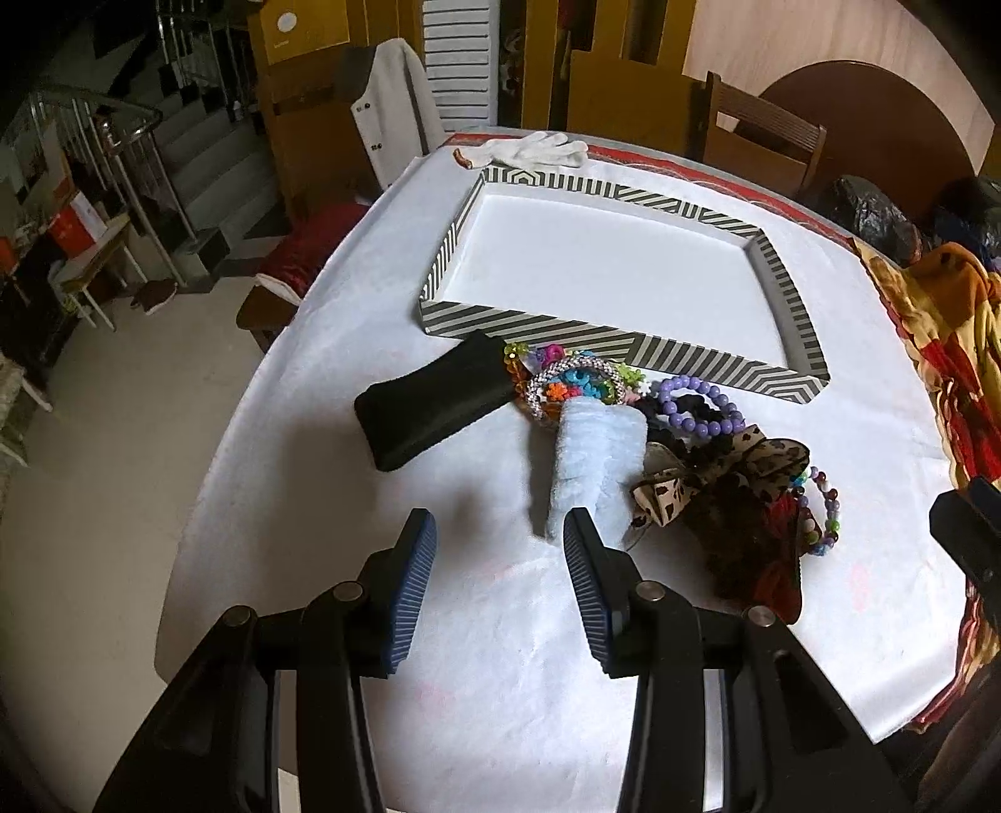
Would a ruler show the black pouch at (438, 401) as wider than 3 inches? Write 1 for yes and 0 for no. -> 0
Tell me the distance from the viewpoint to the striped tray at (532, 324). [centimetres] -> 24.9 centimetres.
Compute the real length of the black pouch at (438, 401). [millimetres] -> 95 millimetres.
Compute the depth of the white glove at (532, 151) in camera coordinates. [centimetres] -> 44.4 centimetres.
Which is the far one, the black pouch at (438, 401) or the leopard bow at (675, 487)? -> The black pouch.
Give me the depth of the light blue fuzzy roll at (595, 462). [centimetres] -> 19.2 centimetres.
